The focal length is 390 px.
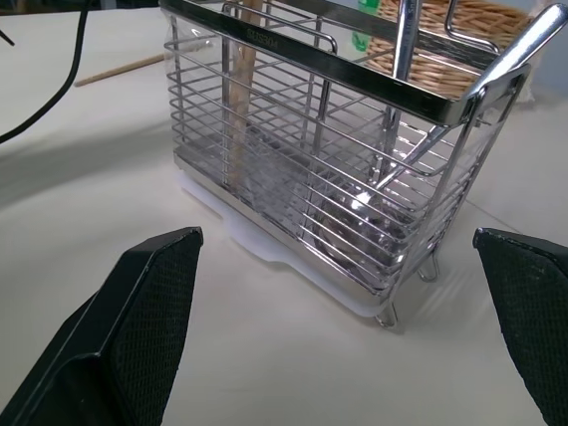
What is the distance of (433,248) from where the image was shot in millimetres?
280

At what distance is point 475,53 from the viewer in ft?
0.640

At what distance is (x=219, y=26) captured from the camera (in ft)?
0.632

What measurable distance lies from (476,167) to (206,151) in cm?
17.6

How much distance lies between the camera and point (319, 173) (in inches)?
8.56

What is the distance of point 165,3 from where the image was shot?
0.708 ft

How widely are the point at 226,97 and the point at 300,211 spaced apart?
3.28 inches

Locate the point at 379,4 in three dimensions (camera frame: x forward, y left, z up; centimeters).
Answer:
(56.7, -13.7, 30.1)

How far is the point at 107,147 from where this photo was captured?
36.2 cm

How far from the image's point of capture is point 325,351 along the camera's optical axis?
22.6 centimetres

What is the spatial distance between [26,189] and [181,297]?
28.3cm

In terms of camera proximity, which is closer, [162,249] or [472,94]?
[162,249]

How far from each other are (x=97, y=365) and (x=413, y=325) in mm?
227

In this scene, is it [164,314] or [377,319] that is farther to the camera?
[377,319]

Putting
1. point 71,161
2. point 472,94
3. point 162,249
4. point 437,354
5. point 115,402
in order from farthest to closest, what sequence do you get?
point 71,161, point 437,354, point 472,94, point 162,249, point 115,402

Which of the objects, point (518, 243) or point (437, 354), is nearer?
point (518, 243)

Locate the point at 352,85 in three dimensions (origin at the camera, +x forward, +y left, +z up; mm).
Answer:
(154, -27, 50)

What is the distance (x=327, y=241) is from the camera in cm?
23.5

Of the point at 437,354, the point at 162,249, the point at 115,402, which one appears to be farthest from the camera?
the point at 437,354

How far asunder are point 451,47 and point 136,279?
7.72 inches

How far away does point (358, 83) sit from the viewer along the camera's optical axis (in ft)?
0.501

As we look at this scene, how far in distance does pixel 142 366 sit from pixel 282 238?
0.195 metres

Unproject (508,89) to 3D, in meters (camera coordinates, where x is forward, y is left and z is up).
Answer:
(0.180, -0.103, 0.057)
